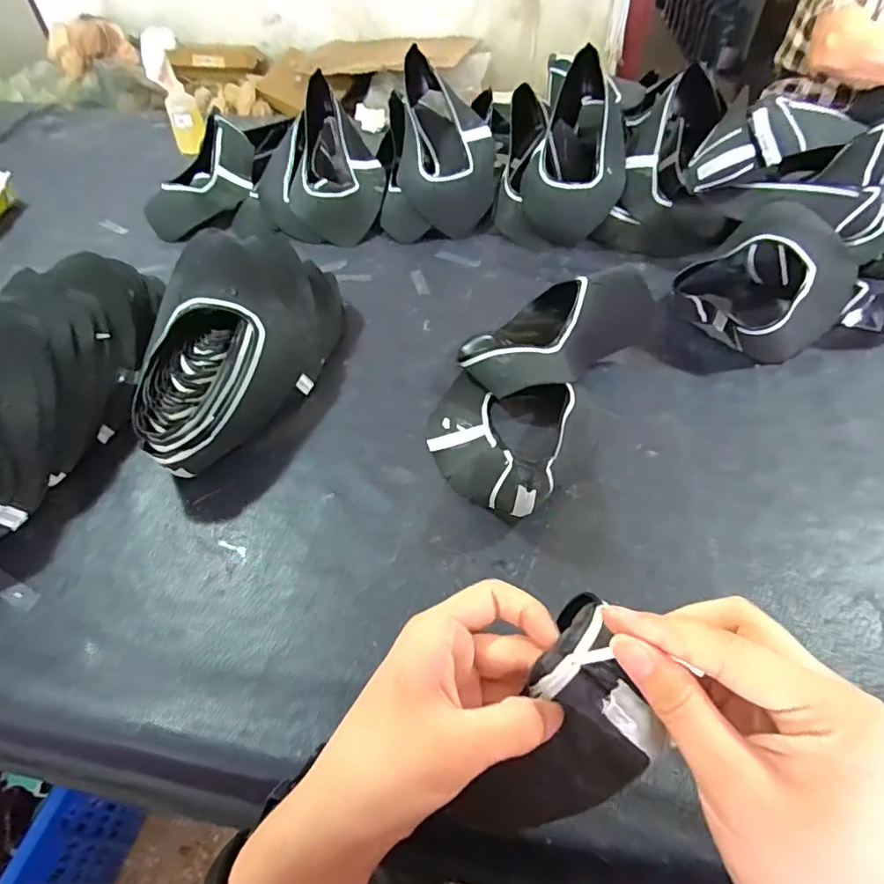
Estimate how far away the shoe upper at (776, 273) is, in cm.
62.4
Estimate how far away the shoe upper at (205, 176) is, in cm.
88.0
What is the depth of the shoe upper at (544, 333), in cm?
58.1
